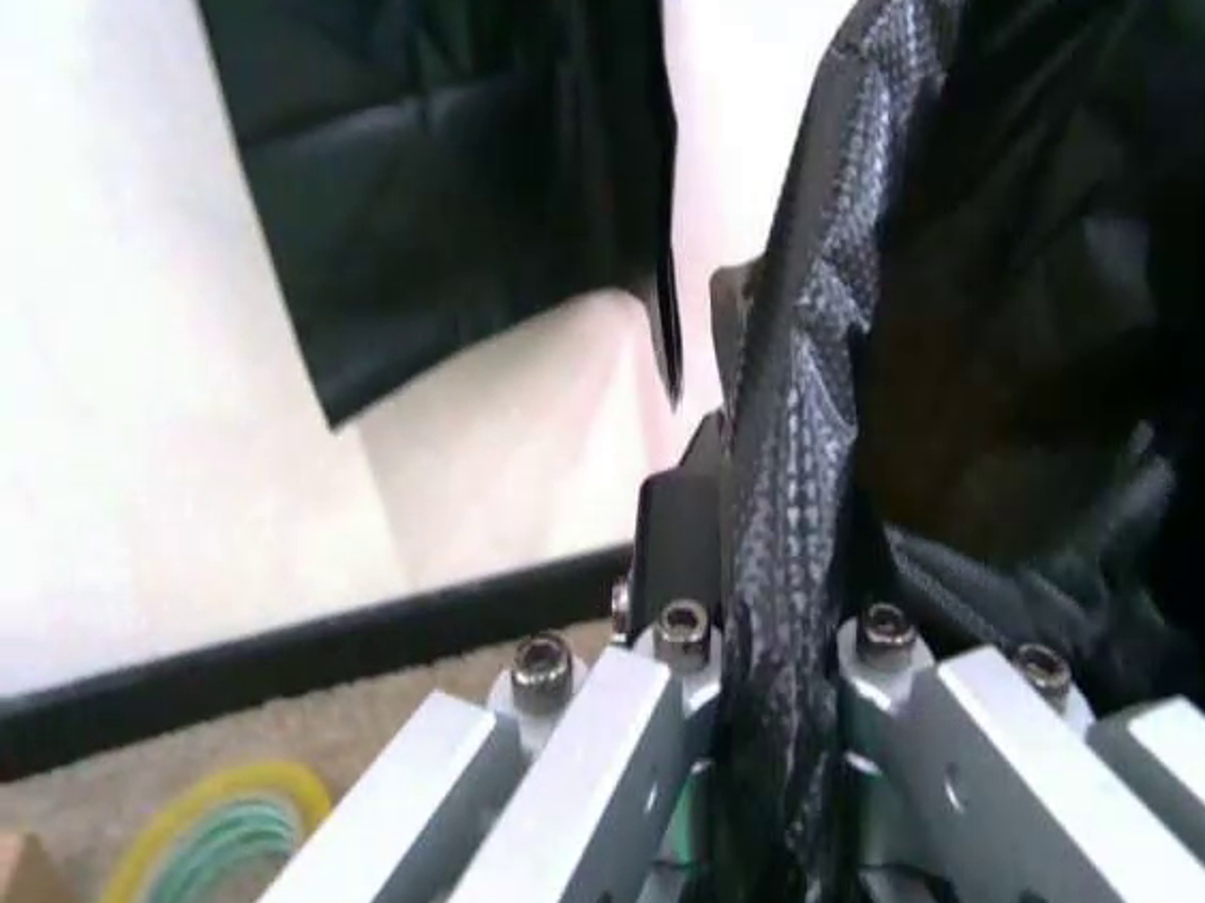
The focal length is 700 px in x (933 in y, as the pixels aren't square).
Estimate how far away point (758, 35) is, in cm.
41.7
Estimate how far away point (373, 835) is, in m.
0.067
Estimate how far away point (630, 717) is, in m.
0.076
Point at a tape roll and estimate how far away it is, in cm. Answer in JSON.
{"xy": [204, 859], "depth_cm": 42.8}
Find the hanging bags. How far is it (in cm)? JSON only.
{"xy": [426, 135], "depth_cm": 37.7}
